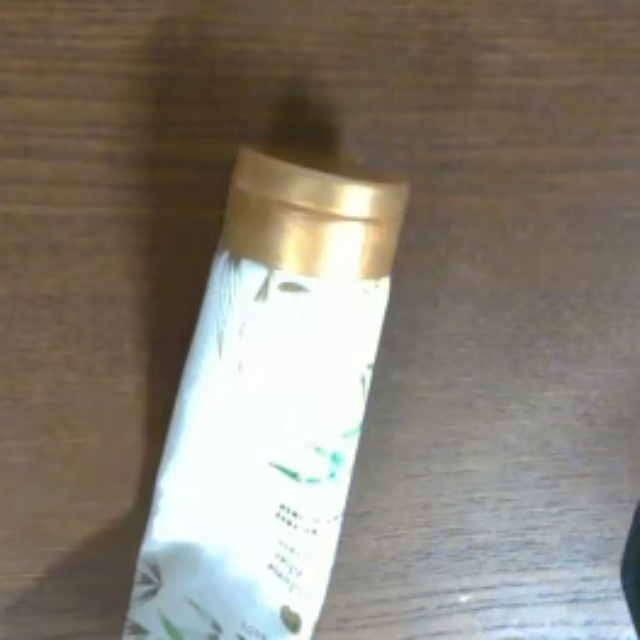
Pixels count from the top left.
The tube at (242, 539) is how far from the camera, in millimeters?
About 233 millimeters
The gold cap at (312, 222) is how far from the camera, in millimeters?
About 196 millimeters
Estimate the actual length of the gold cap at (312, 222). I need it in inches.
About 1.7 inches
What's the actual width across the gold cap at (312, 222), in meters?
About 0.028 meters
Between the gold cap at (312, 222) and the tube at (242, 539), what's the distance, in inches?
About 4.0 inches
